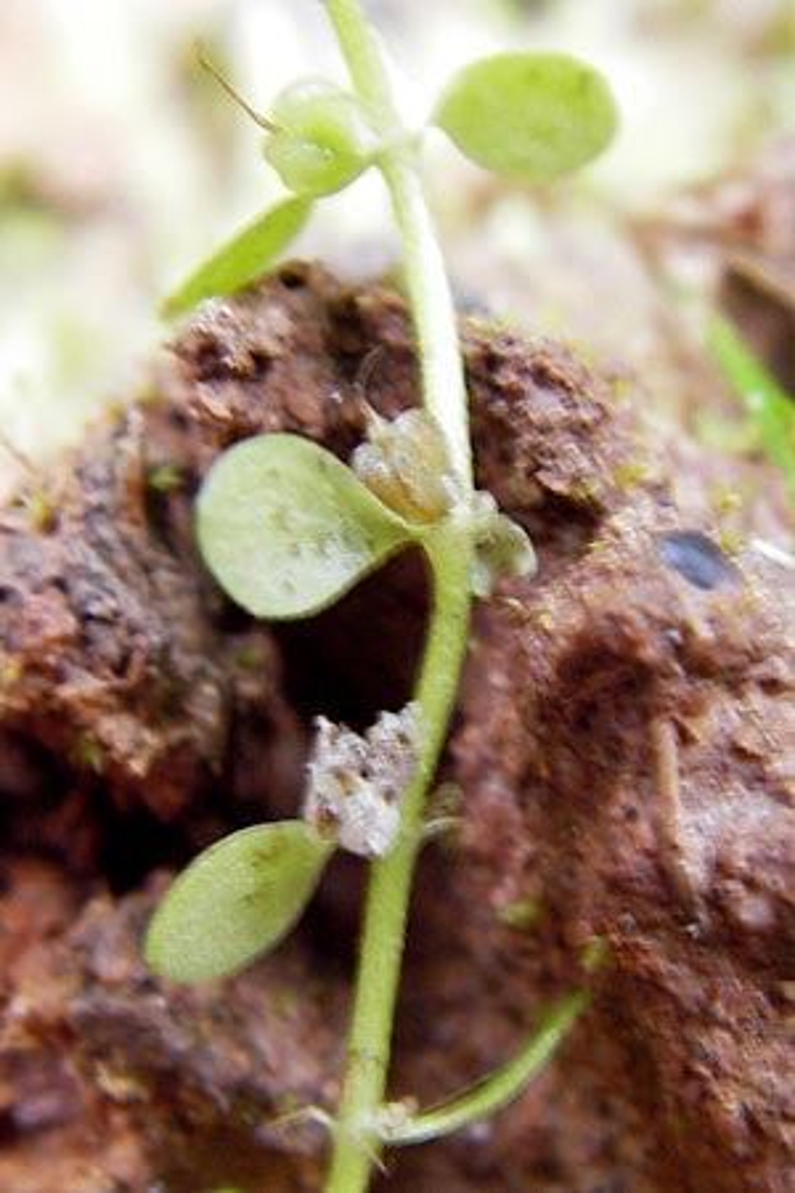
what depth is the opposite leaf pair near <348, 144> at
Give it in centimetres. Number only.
5.4
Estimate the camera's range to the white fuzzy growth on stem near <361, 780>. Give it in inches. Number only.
2.0
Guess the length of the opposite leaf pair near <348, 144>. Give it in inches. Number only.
0.5
